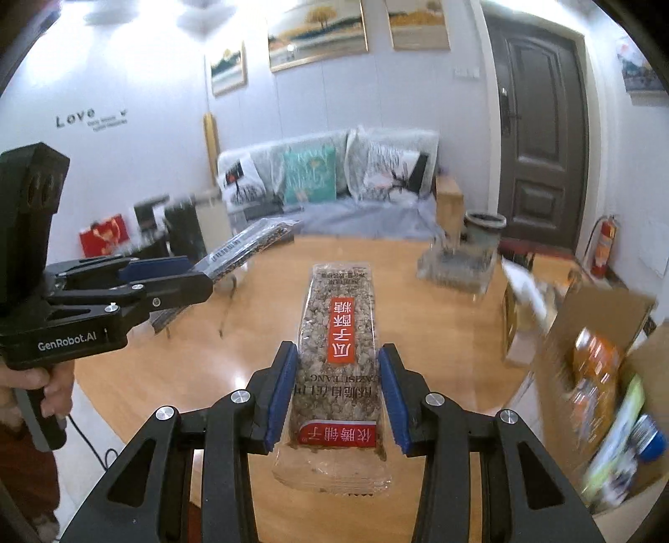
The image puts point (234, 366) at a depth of 33.7 cm.
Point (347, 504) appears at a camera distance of 17.1 cm.
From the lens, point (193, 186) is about 190.5 cm away.
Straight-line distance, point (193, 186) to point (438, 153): 199.2 cm.
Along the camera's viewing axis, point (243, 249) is 16.0 cm out.
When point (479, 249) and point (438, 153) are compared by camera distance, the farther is point (438, 153).
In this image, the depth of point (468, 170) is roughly 146.7 cm.
